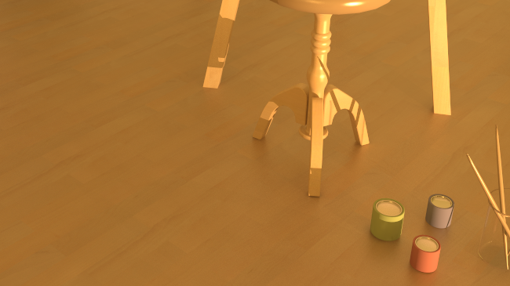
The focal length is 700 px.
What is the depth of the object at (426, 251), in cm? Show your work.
Endpoints: (424, 235), (424, 272)
Physical size ≈ 8.4 cm
Size in the image = 272 - 235 = 37 px
Distance = focal length · physical size / size in the image = 700 · 8.4 / 37 = 158.9 cm
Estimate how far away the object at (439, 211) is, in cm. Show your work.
Endpoints: (442, 194), (436, 227)
Physical size ≈ 8.3 cm
Size in the image = √((442 - 436)² + (227 - 194)²) = 34 px
Distance = focal length · physical size / size in the image = 700 · 8.3 / 34 = 170.9 cm
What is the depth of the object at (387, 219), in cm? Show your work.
Endpoints: (387, 199), (387, 241)
Physical size ≈ 10.1 cm
Size in the image = 241 - 199 = 42 px
Distance = focal length · physical size / size in the image = 700 · 10.1 / 42 = 168.3 cm
